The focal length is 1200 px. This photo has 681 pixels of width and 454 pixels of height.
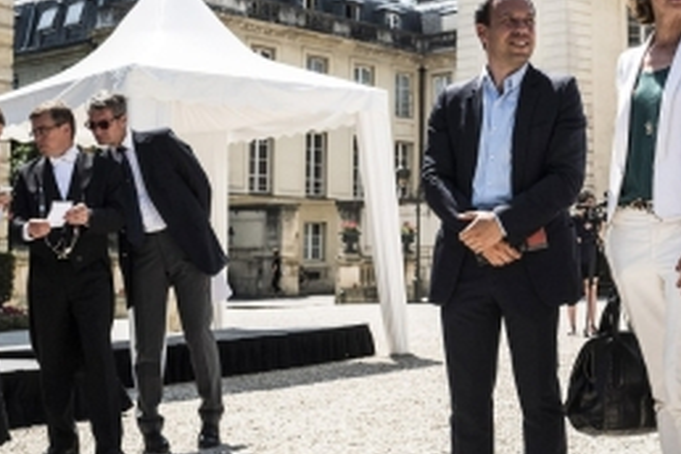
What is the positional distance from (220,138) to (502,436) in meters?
7.46

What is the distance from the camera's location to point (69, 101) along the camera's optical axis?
10948mm

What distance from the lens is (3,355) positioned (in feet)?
30.3

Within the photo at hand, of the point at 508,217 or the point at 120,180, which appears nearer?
the point at 508,217

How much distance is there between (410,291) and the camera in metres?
34.4

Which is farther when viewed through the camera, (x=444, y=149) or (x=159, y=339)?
(x=159, y=339)

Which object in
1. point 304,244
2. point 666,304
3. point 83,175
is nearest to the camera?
point 666,304

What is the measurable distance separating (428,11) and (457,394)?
150ft

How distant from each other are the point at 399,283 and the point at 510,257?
8443mm

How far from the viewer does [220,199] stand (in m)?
13.4

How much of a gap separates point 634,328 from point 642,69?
2.89ft

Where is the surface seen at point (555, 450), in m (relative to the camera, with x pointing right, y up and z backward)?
(0.73, -0.76, -4.08)

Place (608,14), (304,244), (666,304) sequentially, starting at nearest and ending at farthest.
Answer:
(666,304)
(608,14)
(304,244)

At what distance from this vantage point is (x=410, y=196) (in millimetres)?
42407

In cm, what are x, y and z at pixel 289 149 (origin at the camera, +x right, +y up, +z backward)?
(-177, 275, -4233)

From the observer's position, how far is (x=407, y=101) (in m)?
46.1

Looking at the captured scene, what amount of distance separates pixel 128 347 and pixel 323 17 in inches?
1372

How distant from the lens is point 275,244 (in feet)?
137

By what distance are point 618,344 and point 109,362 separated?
327 centimetres

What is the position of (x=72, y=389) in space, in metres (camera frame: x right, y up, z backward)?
(-1.42, -0.86, -6.71)

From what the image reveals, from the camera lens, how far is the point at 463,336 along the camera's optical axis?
4206 millimetres

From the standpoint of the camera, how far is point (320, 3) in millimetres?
45782
